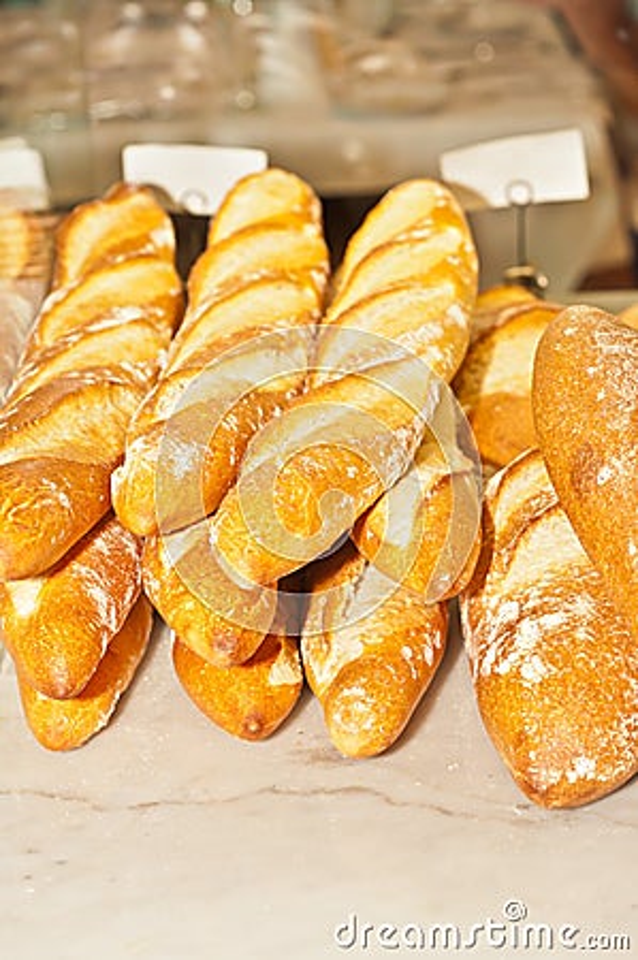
how long is the thing, the white price card at (519, 169)
In meters, please. No need to be exact. Format: JSON
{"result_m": 0.1}
Find the depth of the golden baguette at (357, 387). In meters, please. No need to be exact. Format: JSON
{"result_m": 1.3}
